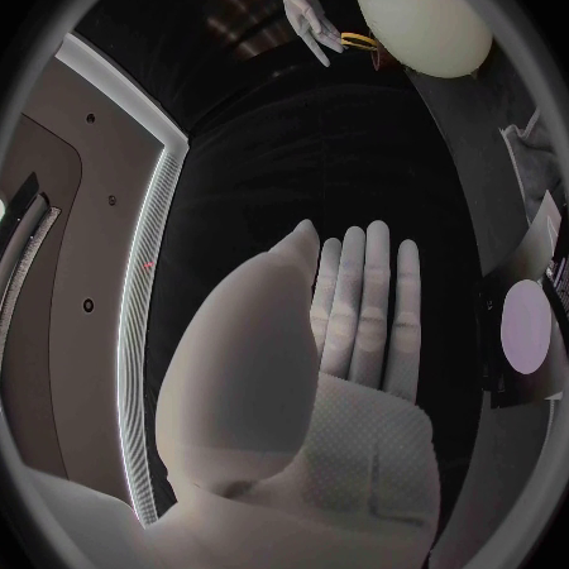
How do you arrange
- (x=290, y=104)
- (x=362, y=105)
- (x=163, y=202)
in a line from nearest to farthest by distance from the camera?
(x=362, y=105), (x=290, y=104), (x=163, y=202)

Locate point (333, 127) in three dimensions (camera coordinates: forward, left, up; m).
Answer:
(0.623, -0.214, 0.555)

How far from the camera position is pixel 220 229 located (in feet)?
2.626

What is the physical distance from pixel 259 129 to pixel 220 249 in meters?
0.599

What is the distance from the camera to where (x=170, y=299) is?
90.6 centimetres

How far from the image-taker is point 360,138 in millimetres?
550

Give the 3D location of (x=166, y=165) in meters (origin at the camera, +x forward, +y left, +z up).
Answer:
(1.047, 0.927, 0.759)

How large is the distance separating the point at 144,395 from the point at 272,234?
1314 mm

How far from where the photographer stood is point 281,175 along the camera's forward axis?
0.701 metres

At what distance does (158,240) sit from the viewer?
3.488 feet

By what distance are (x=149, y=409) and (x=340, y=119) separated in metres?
1.788

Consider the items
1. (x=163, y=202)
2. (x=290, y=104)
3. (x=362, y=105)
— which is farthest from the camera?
(x=163, y=202)

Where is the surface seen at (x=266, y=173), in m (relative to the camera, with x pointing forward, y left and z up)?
(0.740, 0.085, 0.413)

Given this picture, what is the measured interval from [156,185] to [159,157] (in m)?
0.195

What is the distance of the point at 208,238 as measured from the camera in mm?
833

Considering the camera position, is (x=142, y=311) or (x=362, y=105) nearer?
(x=362, y=105)

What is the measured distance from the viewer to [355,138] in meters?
0.562

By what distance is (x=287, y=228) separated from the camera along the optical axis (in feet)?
2.087

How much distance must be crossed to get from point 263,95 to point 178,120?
78.1 cm

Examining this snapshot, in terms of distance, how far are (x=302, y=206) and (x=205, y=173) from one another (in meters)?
0.761

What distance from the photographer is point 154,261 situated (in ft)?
3.440

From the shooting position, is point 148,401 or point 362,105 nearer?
point 362,105

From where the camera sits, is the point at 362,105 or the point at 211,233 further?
the point at 211,233
